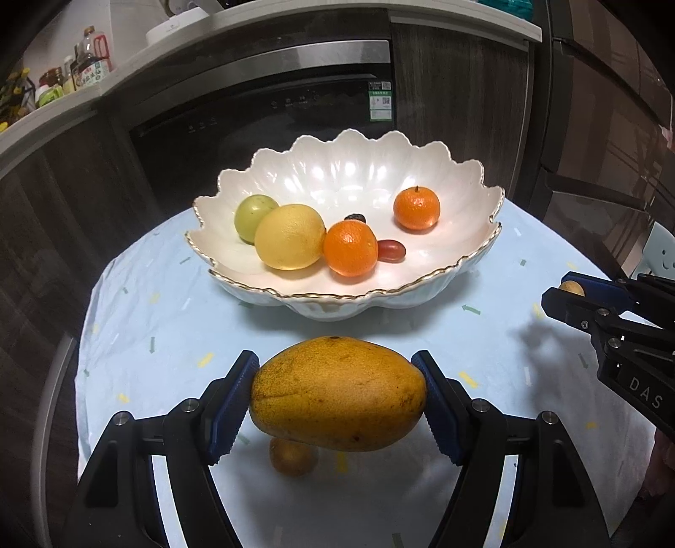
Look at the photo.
line length the point at (330, 382) to the point at (122, 267) (cm)	35.3
the point at (456, 441) depth from viewpoint (cm)	6.2
the point at (512, 209)/the point at (125, 398) farther from lens	point at (512, 209)
